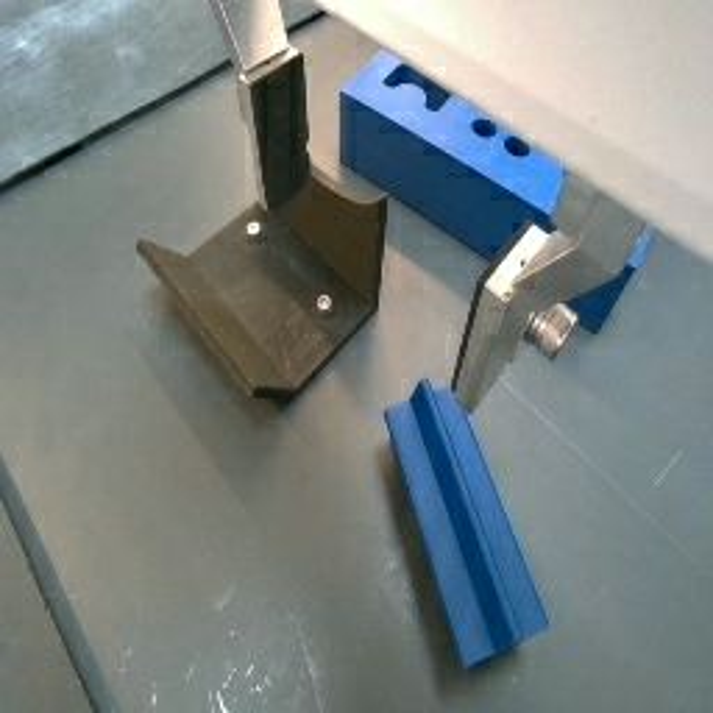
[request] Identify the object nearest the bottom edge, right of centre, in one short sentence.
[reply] It is a long blue piece with a raised ridge running along its length.
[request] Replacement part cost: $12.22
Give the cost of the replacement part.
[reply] $12.22
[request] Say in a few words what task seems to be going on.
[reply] Sorting or assembling parts
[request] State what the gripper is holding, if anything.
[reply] Nothing
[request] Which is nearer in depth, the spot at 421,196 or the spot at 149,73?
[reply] spot at 421,196
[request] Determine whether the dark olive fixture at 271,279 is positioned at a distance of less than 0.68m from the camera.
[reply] Yep
